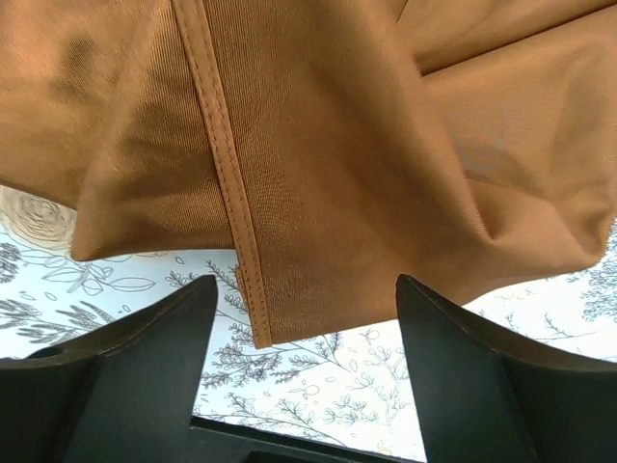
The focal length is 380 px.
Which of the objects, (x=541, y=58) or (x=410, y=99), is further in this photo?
(x=541, y=58)

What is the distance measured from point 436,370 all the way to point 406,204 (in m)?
0.059

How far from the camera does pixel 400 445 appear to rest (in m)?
0.274

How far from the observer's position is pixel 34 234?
0.166m

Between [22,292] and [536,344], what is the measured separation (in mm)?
210

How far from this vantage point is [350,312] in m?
0.183

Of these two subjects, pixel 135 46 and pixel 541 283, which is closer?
pixel 135 46

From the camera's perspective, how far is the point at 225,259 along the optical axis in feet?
0.600

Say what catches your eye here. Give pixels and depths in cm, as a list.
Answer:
- napkin (317, 145): 13.2 cm

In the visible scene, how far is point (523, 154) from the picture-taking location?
0.164 m

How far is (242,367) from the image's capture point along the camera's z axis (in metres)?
0.218

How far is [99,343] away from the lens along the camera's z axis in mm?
80

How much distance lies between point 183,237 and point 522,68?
13.9cm

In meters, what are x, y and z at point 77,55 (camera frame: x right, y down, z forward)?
(-0.079, -0.062, 0.129)

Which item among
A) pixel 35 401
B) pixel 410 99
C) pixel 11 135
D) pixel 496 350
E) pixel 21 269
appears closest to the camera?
pixel 35 401

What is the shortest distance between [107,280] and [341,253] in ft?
0.372

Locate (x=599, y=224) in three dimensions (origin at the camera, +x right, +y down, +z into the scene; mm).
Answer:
(128, -5, 165)

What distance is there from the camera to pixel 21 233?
165 mm
